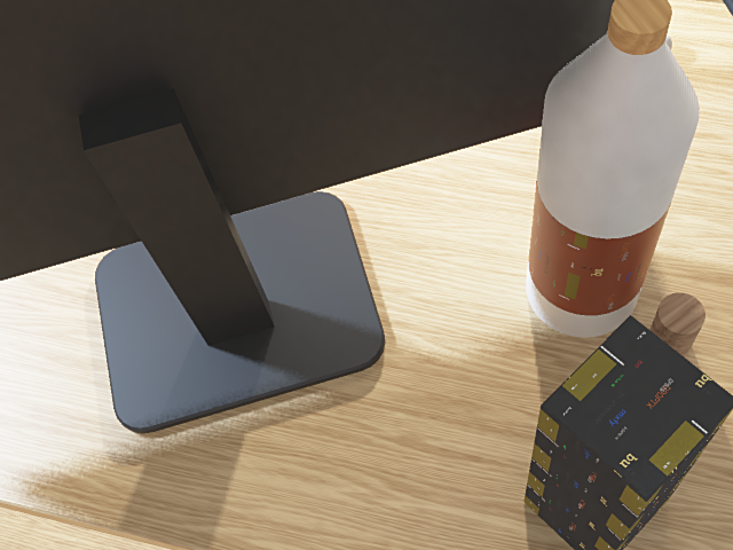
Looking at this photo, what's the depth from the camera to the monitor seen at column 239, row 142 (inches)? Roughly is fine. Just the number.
23
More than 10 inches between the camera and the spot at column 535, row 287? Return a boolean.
True
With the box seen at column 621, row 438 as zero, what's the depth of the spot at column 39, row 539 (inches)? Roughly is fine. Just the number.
45
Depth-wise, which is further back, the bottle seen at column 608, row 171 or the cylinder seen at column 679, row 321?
cylinder
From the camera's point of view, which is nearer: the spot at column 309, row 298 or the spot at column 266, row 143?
spot at column 266, row 143
